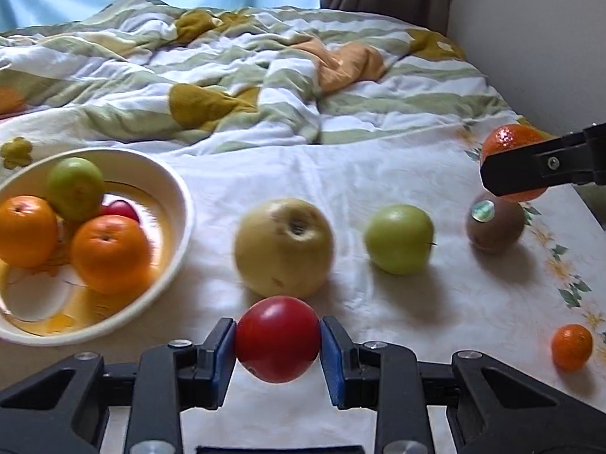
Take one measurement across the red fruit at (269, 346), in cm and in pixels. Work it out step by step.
True span ≈ 2.9 cm
Endpoints: (247, 369), (309, 307)
Span in pixels = √((309 − 247)² + (369 − 307)²) = 88 px
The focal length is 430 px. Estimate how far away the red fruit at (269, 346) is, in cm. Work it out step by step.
Depth = focal length × true span ÷ span in pixels = 430 × 2.9 ÷ 88 = 14.2 cm
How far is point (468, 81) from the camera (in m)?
0.893
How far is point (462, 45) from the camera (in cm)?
122.4
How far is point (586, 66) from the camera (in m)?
0.740
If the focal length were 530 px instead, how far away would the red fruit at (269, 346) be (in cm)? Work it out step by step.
Depth = focal length × true span ÷ span in pixels = 530 × 2.9 ÷ 88 = 17.5 cm
